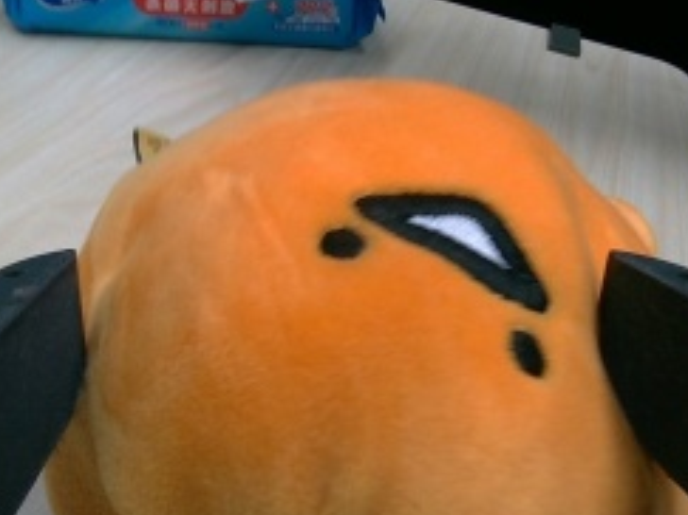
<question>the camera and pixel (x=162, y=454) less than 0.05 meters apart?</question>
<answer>Nope.</answer>
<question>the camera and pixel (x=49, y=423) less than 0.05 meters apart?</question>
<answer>Nope.</answer>
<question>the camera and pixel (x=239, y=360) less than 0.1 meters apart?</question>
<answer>Yep.</answer>
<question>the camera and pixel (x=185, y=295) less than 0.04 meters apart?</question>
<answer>Nope.</answer>
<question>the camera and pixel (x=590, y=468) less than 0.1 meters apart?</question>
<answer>Yep.</answer>
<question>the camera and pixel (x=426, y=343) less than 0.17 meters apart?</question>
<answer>Yep.</answer>
